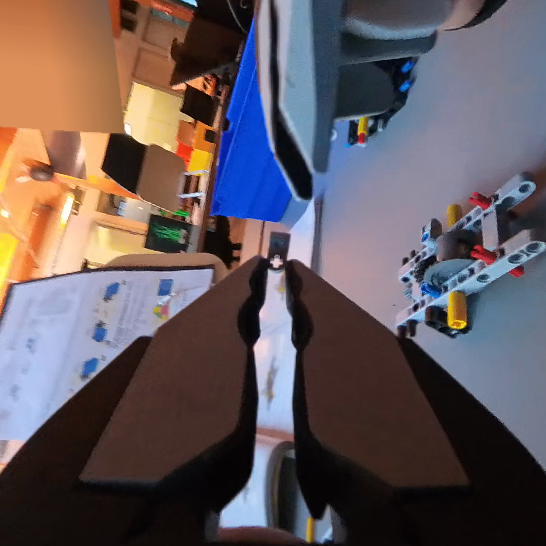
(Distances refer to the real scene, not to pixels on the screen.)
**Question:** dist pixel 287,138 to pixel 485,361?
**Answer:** It comes to 0.132 meters.

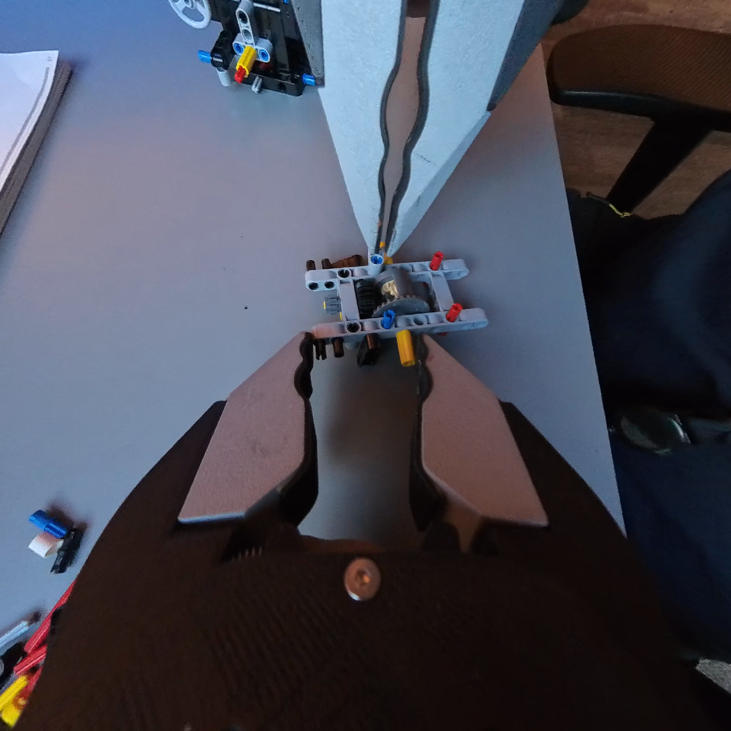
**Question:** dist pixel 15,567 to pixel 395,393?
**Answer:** It comes to 0.179 meters.

